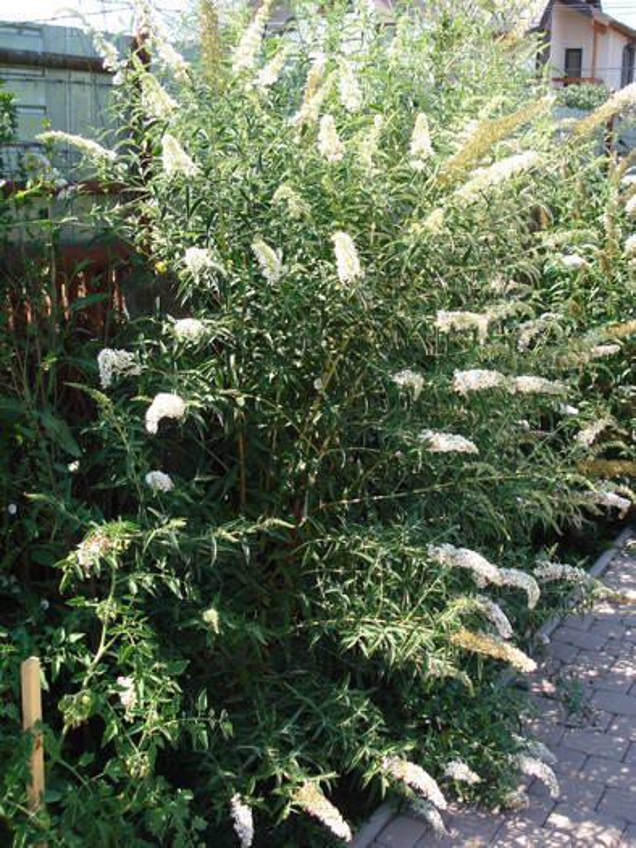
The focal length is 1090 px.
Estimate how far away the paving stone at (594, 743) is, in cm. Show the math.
Opposite edges: (564, 736), (632, 746)
Actual size ≈ 28.8 cm
Size in the image = √((632 − 564)² + (746 − 736)²) = 69 px
Distance = focal length × actual size ÷ size in the image = 1090 × 28.8 ÷ 69 = 455.0 cm
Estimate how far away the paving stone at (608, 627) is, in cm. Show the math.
Opposite edges: (590, 627), (630, 629)
Actual size ≈ 21.2 cm
Size in the image = √((630 − 590)² + (629 − 627)²) = 40 px
Distance = focal length × actual size ÷ size in the image = 1090 × 21.2 ÷ 40 = 577.7 cm
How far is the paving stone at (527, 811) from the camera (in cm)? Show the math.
Opposite edges: (504, 819), (557, 800)
Actual size ≈ 21.2 cm
Size in the image = √((557 − 504)² + (819 − 800)²) = 56 px
Distance = focal length × actual size ÷ size in the image = 1090 × 21.2 ÷ 56 = 412.6 cm
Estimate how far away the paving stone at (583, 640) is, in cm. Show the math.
Opposite edges: (552, 639), (607, 638)
Actual size ≈ 28.3 cm
Size in the image = √((607 − 552)² + (639 − 638)²) = 55 px
Distance = focal length × actual size ÷ size in the image = 1090 × 28.3 ÷ 55 = 560.9 cm
